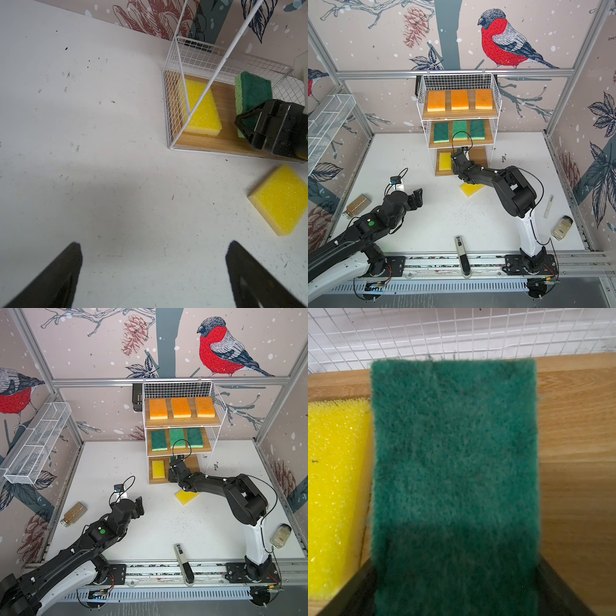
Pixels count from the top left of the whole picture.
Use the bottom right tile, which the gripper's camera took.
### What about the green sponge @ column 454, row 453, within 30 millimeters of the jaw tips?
no

